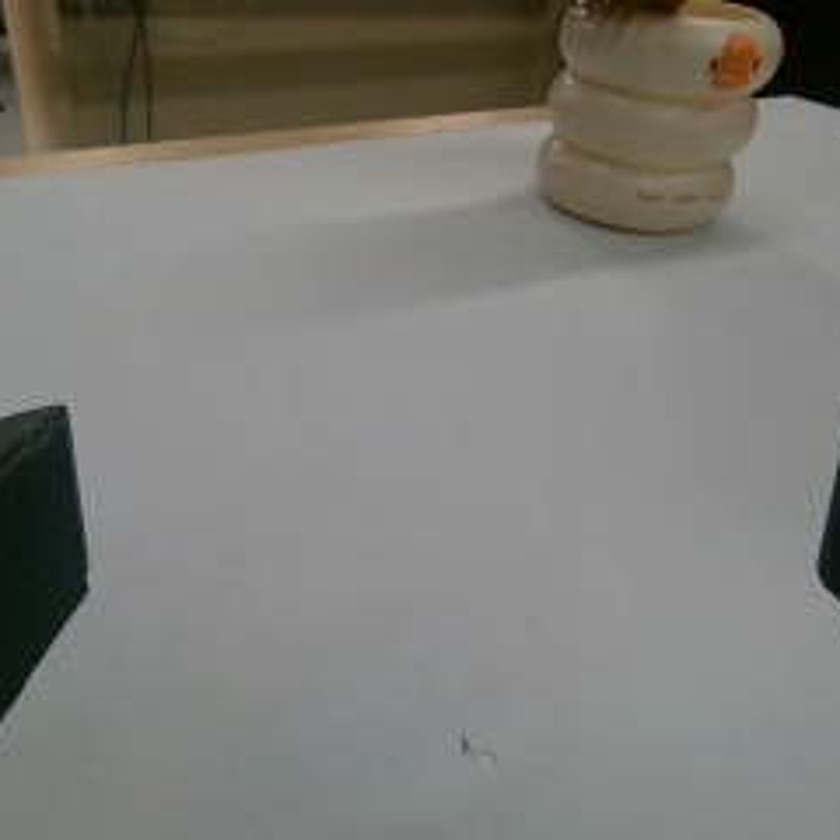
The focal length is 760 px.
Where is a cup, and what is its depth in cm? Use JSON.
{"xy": [659, 113], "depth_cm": 35.1}
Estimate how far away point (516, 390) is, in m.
0.262
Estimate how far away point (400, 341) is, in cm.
28.4
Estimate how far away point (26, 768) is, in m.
0.144
